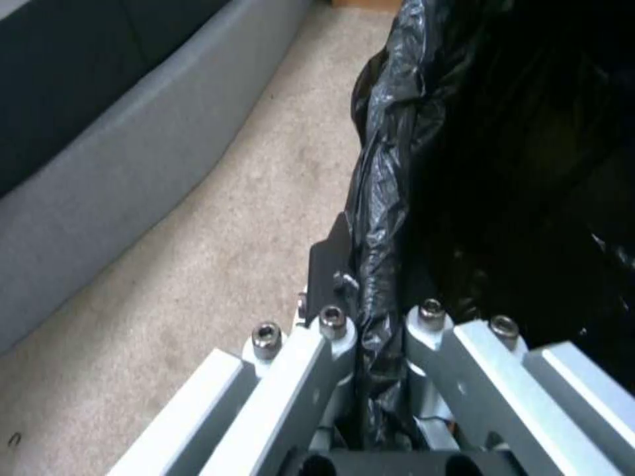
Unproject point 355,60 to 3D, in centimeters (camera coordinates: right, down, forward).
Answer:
(9.9, -35.8, 85.7)

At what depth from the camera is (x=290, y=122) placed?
74.6 centimetres

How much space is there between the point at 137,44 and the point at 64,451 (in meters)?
0.456

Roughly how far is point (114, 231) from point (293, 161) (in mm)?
342

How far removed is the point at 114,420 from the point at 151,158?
1.054ft

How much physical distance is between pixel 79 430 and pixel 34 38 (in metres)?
0.380

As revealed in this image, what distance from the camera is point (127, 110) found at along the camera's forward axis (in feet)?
1.675

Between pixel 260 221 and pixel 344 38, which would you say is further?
pixel 344 38

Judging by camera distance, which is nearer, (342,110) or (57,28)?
(57,28)

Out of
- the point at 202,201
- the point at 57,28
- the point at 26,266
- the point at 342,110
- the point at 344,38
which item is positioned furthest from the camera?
the point at 344,38

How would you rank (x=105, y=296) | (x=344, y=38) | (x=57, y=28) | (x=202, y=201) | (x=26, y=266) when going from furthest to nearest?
(x=344, y=38) → (x=202, y=201) → (x=105, y=296) → (x=26, y=266) → (x=57, y=28)

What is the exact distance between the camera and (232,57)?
67.3cm

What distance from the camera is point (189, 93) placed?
1.932 ft

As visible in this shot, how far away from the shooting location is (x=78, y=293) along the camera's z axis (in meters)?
0.557

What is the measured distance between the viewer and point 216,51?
62.5cm

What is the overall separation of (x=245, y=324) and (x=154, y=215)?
0.278m

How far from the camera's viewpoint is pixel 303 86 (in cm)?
82.5

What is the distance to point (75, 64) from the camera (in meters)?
0.445

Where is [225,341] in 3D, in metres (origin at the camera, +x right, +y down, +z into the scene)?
(-0.132, 0.109, 0.466)

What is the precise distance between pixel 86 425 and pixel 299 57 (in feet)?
2.601

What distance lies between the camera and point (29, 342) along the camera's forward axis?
1.692ft

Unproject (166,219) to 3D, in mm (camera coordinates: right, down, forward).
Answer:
(-295, -31, 628)
